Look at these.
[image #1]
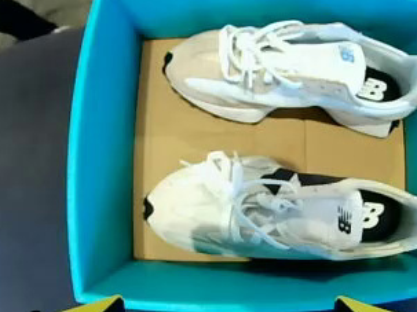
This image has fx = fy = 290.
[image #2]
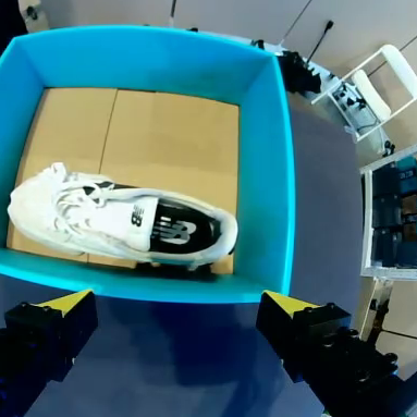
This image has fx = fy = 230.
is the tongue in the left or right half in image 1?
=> right
